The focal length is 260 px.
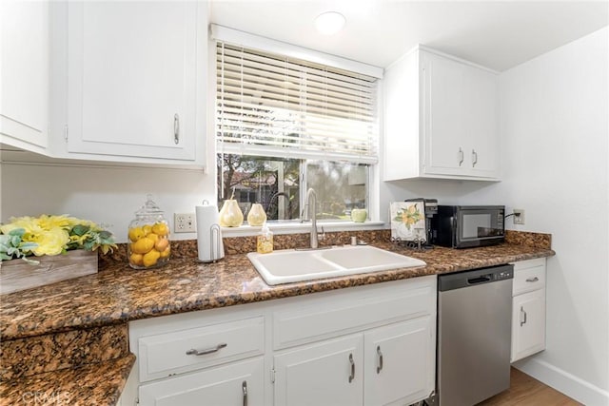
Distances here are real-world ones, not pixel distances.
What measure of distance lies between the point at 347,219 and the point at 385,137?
2.33 ft

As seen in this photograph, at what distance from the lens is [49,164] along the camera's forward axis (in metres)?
1.24

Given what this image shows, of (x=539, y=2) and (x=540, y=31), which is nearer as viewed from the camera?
(x=539, y=2)

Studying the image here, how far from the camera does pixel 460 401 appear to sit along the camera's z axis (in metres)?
1.38

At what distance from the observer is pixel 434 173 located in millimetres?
1764

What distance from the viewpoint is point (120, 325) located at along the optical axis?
0.81 meters

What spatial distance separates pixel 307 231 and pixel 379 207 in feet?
2.10

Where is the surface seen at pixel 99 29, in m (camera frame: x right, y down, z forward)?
(-0.84, -0.71, 1.05)

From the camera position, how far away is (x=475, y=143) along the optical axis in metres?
1.91

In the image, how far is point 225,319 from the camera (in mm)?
930

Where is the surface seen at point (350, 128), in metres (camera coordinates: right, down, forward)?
(0.35, -0.57, 1.94)

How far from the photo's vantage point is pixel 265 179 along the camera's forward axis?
175 cm

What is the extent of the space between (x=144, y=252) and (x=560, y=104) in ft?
8.84

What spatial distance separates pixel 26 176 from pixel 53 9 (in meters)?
0.74

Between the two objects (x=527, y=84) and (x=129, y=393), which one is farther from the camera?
(x=527, y=84)

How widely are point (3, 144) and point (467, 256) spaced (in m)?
2.10

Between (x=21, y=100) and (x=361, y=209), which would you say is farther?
(x=361, y=209)

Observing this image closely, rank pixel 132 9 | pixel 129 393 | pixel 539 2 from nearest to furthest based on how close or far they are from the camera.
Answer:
pixel 129 393, pixel 132 9, pixel 539 2

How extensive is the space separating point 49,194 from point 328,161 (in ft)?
5.27

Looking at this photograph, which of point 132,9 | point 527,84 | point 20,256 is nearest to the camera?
point 20,256

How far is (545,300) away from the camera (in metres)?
1.77

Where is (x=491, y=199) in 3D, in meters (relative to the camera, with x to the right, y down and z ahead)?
(1.57, -0.03, 2.15)

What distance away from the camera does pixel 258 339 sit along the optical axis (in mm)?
974
